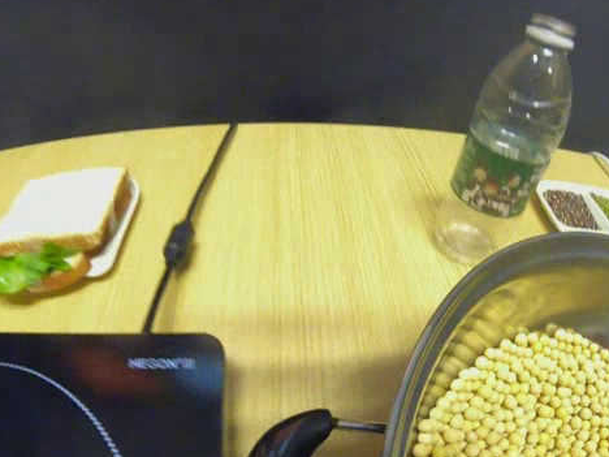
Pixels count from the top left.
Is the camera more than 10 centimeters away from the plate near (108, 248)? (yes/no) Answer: yes
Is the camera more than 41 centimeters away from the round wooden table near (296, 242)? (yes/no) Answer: no
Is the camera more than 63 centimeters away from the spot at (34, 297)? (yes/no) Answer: no
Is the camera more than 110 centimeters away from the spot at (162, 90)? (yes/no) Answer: no
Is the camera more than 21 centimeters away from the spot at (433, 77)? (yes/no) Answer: yes
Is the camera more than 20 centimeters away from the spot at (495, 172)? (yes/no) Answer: yes
